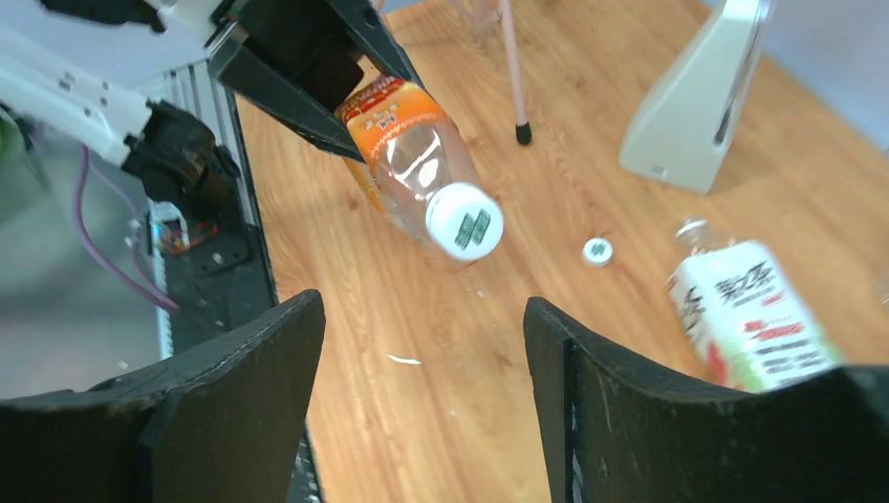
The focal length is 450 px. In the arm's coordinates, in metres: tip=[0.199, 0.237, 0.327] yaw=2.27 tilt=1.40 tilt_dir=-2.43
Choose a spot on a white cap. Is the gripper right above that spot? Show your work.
White cap: at (464, 215)
Spot straight below the gripper: (463, 433)
Gap right in the image: about 0.014 m
Gap up in the image: about 0.047 m
Image right, in the arm's axes = (cos(yaw), sin(yaw)) = (cos(2.27), sin(2.27)) = (-0.644, 0.765)
Image up, in the arm's axes = (-sin(yaw), cos(yaw)) = (-0.765, -0.644)
Move = gap right * image right + gap up * image up = 0.014 * (-0.644, 0.765) + 0.047 * (-0.765, -0.644) = (-0.045, -0.020) m
Goal = tip + move = (0.199, 0.237) + (-0.045, -0.020) = (0.154, 0.217) m
Length of the move = sqrt((-0.045)^2 + (-0.020)^2) = 0.049 m
Lined up (within 0.02 m)? 0.049 >= 0.02, so no
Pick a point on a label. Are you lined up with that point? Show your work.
Label: at (754, 330)
Spot straight below the gripper: (463, 433)
Gap right in the image: about 0.241 m
Gap up in the image: about 0.065 m
Image right, in the arm's axes = (cos(yaw), sin(yaw)) = (cos(2.27), sin(2.27)) = (-0.644, 0.765)
Image up, in the arm's axes = (-sin(yaw), cos(yaw)) = (-0.765, -0.644)
Move = gap right * image right + gap up * image up = 0.241 * (-0.644, 0.765) + 0.065 * (-0.765, -0.644) = (-0.205, 0.143) m
Goal = tip + move = (0.199, 0.237) + (-0.205, 0.143) = (-0.006, 0.380) m
Length of the move = sqrt((-0.205)^2 + 0.143^2) = 0.250 m
Lined up (within 0.02 m)? 0.250 >= 0.02, so no
